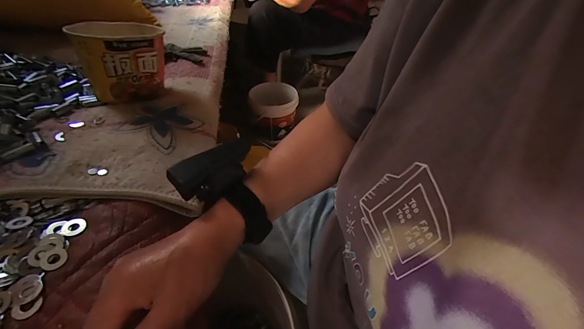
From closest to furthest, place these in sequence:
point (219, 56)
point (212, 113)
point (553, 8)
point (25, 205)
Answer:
1. point (553, 8)
2. point (25, 205)
3. point (212, 113)
4. point (219, 56)

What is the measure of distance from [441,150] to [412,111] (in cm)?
3.8

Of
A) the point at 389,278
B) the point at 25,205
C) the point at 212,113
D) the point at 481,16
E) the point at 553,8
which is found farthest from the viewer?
the point at 212,113

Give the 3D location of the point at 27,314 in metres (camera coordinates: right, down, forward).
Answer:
(-0.223, 0.126, 0.240)

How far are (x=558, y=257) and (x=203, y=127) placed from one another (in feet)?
1.471

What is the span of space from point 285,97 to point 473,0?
3.617 ft

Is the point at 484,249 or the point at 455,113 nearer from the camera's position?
the point at 484,249

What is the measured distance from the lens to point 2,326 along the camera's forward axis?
23.3 cm

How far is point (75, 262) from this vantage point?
0.899 ft

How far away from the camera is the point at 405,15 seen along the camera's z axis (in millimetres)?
201

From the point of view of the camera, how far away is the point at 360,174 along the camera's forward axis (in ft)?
0.748

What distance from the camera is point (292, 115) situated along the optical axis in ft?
3.763

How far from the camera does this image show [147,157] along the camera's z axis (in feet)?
1.293

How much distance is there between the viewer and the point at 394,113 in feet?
0.686

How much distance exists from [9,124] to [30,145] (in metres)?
0.067

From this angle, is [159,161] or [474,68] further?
[159,161]

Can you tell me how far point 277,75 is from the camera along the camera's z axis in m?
1.340

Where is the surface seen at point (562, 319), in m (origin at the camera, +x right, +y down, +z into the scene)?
(0.114, 0.065, 0.120)

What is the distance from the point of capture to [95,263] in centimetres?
27.5

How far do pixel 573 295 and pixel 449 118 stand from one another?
0.102 m

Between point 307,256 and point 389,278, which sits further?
point 307,256

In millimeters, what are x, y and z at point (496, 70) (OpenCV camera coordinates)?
(109, -50, 152)

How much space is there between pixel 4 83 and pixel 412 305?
2.196ft
